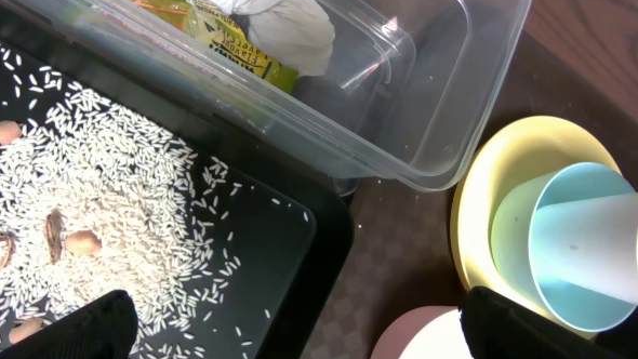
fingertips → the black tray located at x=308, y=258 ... 14.5 centimeters.
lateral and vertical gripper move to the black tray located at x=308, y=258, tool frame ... 0.9 centimeters to the right, 7.8 centimeters down.
